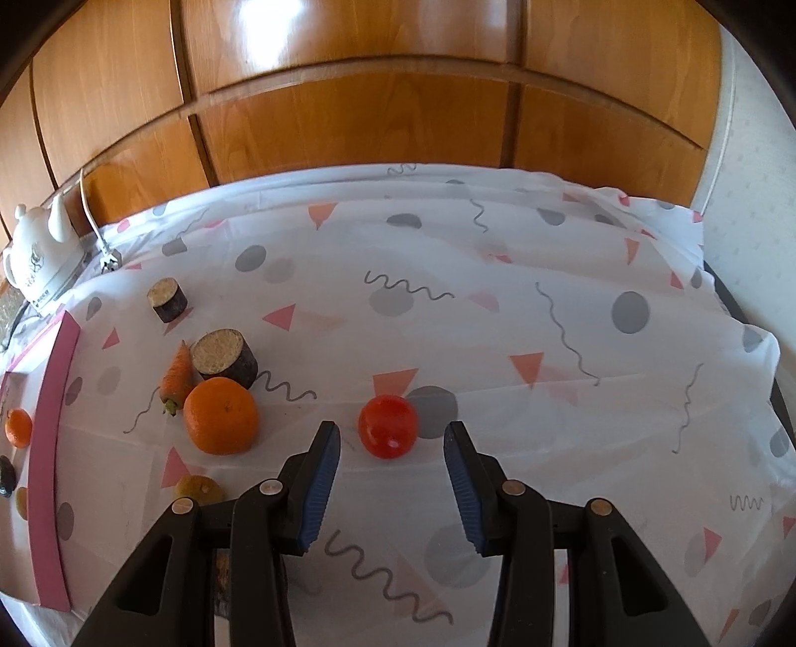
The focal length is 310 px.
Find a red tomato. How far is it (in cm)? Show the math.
Location: (388, 418)
Opposite edges: (388, 394), (388, 458)
Apparent size = 458 - 394 = 64 px
Actual size ≈ 3.0 cm
Distance = focal length · actual size / apparent size = 310 · 3.0 / 64 = 14.5 cm
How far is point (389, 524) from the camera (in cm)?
12.4
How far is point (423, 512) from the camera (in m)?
0.13
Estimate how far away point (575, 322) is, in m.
0.19
